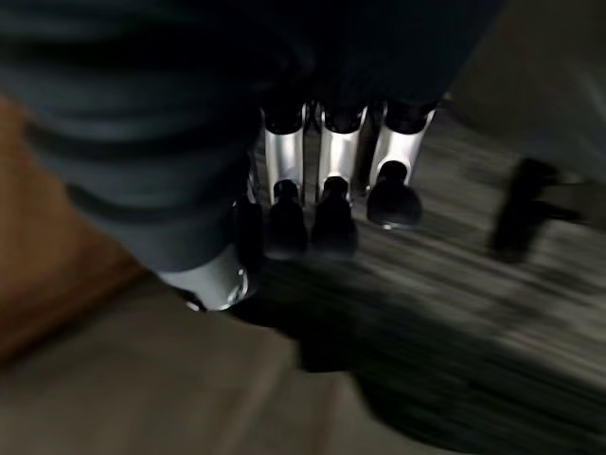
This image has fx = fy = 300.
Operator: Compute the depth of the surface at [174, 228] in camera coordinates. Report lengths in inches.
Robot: 3
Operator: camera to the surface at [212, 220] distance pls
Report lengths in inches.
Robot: 3
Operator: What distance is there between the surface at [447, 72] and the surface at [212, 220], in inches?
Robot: 3
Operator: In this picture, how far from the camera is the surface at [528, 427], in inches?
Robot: 27
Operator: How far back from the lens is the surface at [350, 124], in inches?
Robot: 5
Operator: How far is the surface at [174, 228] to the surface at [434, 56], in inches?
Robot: 3
